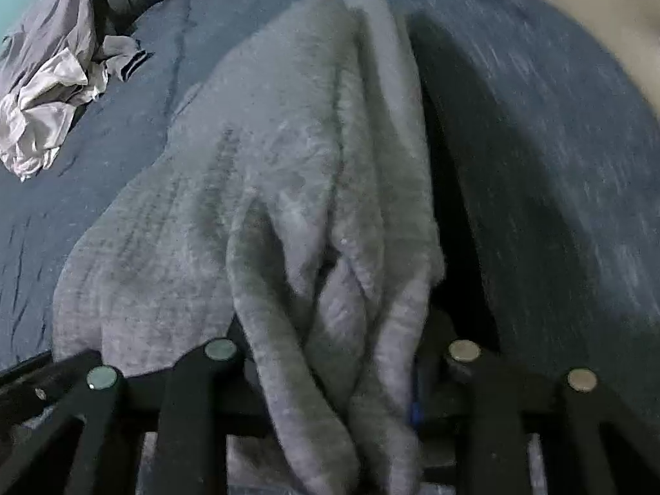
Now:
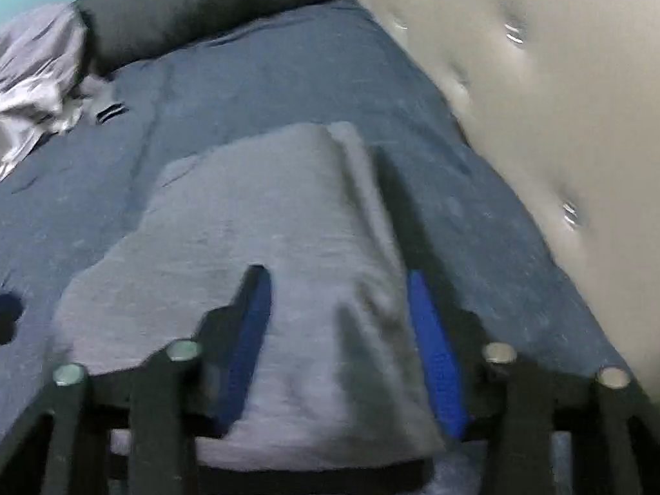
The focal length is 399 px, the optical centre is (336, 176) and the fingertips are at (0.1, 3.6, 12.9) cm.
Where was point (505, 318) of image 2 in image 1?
[610, 202]
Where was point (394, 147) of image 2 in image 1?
[434, 5]
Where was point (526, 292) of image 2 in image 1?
[632, 163]
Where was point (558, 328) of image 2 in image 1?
out of view
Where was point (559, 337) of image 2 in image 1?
out of view
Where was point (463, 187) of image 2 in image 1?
[527, 38]
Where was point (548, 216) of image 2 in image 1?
[641, 57]
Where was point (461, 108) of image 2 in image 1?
out of view
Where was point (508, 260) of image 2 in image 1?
[602, 123]
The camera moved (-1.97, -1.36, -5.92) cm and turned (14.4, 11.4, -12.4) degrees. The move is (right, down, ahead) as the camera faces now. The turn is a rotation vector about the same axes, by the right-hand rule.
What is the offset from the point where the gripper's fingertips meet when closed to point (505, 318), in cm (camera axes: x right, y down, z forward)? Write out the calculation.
Same point in image 1: (610, 202)
Lens distortion: too large to triangulate
Estimated depth ≈ 21.8 cm
Right of the camera ≈ 10.3 cm
Down from the camera ≈ 8.7 cm
Offset = (right, down, depth) − fingertips = (10.3, 8.7, 21.8) − (0.1, 3.6, 12.9) = (10.2, 5.1, 8.9) cm
Between the fingers? no
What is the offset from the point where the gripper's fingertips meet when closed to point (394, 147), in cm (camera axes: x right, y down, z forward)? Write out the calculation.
Same point in image 1: (434, 5)
Lens distortion: too large to triangulate
Estimated depth ≈ 35.6 cm
Right of the camera = (x − centre x) × depth ÷ focal length = (394 − 336) × 35.6 ÷ 399 = 5.2 cm
Down from the camera = (y − centre y) × depth ÷ focal length = (147 − 176) × 35.6 ÷ 399 = -2.6 cm
Offset = (right, down, depth) − fingertips = (5.2, -2.6, 35.6) − (0.1, 3.6, 12.9) = (5.1, -6.2, 22.7) cm
Between the fingers? no
